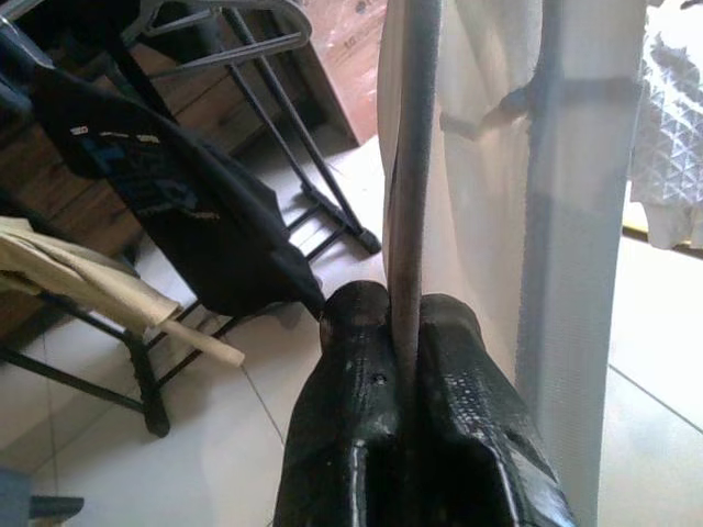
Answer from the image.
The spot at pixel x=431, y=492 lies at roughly 2.5in from the camera.
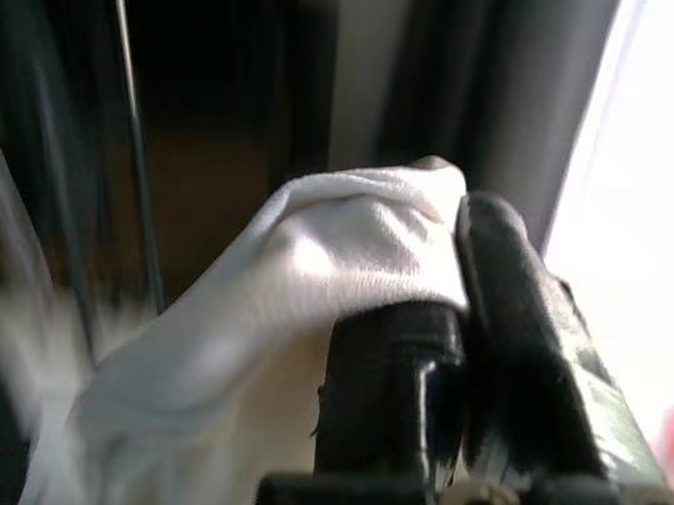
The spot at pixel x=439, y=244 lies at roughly 2.7in from the camera.
